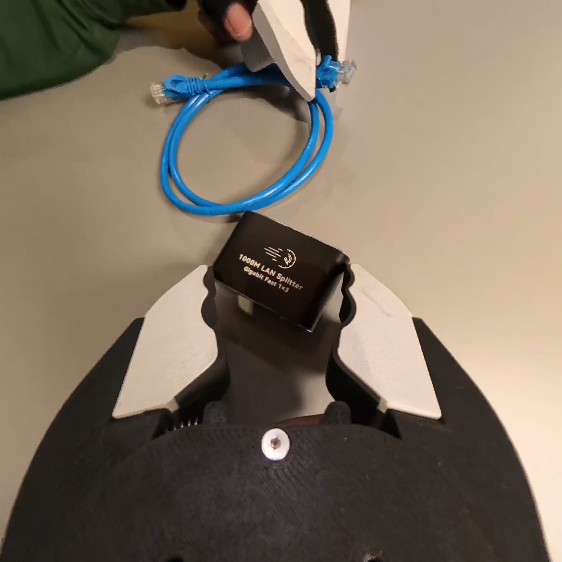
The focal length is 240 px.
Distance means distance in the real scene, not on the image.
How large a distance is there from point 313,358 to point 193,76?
26.4 cm

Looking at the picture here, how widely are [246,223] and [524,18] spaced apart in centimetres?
28.0

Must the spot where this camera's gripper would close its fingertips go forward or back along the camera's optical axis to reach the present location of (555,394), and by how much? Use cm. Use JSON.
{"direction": "back", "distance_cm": 1.8}

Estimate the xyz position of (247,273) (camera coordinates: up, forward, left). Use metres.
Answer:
(0.005, 0.140, 0.020)

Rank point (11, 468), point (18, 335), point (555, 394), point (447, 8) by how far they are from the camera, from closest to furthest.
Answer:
1. point (555, 394)
2. point (11, 468)
3. point (18, 335)
4. point (447, 8)

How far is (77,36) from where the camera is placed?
0.212 m

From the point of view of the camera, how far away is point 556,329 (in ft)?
0.440

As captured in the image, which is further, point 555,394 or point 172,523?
point 555,394

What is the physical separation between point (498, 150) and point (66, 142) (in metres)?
0.352

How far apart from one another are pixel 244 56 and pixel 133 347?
0.218 meters

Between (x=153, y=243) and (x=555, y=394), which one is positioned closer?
(x=555, y=394)

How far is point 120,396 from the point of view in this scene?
0.063 m

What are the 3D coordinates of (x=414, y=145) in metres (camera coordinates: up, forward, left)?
(0.099, 0.173, -0.098)

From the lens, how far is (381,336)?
81 millimetres

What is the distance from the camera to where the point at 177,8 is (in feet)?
0.661

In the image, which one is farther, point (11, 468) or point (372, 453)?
point (11, 468)

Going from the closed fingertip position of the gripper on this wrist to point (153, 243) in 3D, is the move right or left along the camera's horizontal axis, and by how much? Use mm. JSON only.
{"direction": "left", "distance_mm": 96}

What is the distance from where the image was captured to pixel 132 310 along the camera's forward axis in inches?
6.62

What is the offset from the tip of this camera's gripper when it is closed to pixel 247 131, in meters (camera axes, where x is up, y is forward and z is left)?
(0.115, 0.050, 0.027)

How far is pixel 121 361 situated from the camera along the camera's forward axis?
72 millimetres

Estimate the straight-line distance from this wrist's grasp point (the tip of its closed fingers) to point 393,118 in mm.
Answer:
150

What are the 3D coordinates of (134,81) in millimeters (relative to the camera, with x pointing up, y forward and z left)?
(190, 224, 139)

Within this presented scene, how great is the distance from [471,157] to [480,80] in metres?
0.069

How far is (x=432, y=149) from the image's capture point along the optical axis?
171 millimetres

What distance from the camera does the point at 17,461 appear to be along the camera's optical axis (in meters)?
0.152

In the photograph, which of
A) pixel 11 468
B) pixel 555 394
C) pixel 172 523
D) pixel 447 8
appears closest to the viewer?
pixel 172 523

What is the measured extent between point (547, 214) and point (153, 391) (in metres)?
0.233
